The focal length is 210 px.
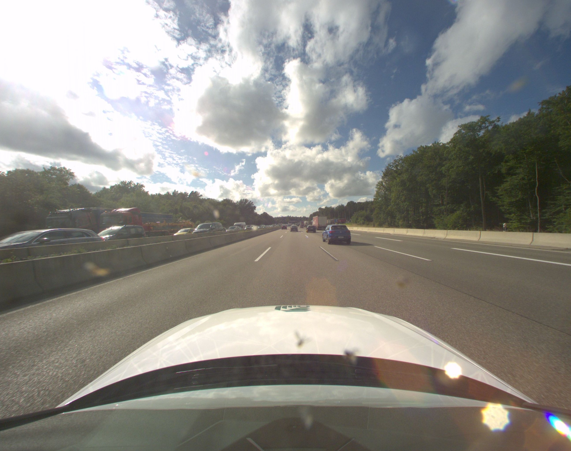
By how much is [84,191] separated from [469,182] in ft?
307

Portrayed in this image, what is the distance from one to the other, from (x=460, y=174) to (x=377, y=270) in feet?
215

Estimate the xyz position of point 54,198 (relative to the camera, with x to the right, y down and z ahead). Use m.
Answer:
(-37.07, -3.95, 33.70)

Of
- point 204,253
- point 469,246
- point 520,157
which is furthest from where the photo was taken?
point 520,157

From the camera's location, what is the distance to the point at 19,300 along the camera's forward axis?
4521mm

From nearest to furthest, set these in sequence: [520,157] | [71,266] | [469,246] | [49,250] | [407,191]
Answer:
[71,266] < [49,250] < [469,246] < [520,157] < [407,191]

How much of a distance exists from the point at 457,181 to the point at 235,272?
74.9 meters

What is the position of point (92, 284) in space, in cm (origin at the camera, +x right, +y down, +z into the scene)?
(-525, 160, 570)

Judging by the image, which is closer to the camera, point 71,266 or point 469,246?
point 71,266

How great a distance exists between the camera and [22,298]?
183 inches

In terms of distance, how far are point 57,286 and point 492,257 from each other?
1477 cm

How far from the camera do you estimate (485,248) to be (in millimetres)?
12433

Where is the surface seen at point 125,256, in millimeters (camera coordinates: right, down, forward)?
(-5970, 1155, 7765)

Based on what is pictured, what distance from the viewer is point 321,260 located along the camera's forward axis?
9.11 m

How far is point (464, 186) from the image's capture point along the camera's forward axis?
57.1m

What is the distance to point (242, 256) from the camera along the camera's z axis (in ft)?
35.4

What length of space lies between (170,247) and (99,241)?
285cm

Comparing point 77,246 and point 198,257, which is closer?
point 77,246

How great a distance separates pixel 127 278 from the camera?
6.39 m

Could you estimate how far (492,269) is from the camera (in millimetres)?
6768

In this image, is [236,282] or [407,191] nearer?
[236,282]

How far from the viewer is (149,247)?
9.15 m

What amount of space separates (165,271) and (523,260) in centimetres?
1338
